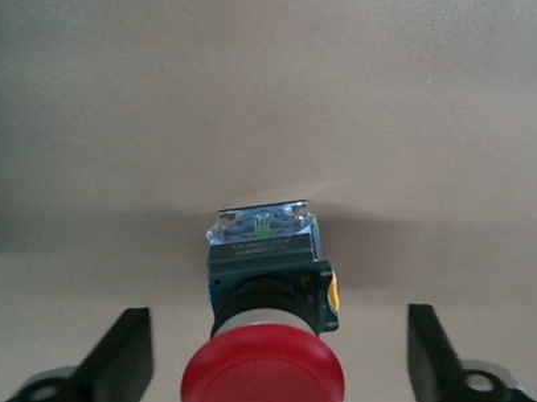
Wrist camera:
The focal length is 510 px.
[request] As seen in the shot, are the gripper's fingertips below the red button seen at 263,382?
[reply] No
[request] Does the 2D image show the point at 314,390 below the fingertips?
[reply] Yes
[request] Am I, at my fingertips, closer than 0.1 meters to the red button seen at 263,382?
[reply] Yes
